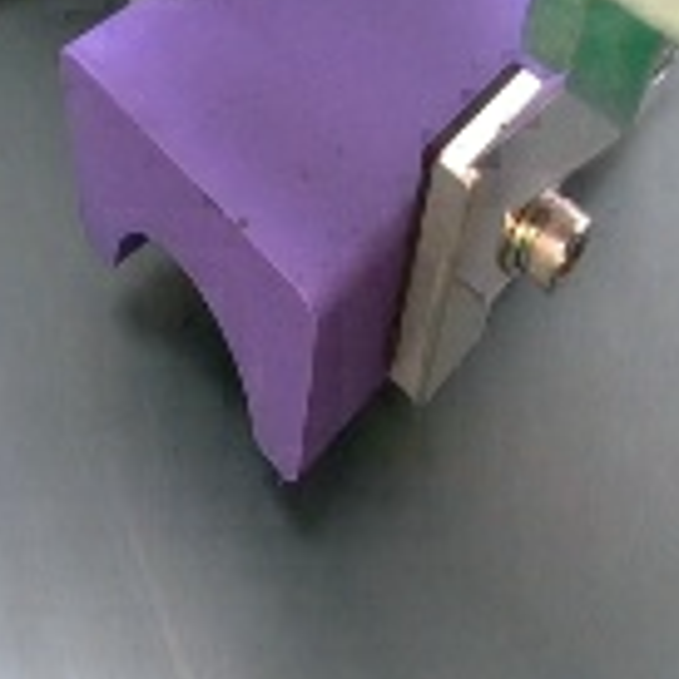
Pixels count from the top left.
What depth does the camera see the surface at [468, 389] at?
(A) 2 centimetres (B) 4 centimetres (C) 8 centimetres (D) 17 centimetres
(D) 17 centimetres
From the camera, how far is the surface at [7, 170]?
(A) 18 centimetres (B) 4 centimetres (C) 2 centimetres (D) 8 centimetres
(A) 18 centimetres
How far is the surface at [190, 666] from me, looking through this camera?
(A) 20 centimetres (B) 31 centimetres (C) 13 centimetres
(C) 13 centimetres
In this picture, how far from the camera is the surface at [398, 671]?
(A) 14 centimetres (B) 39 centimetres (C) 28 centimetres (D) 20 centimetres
(A) 14 centimetres
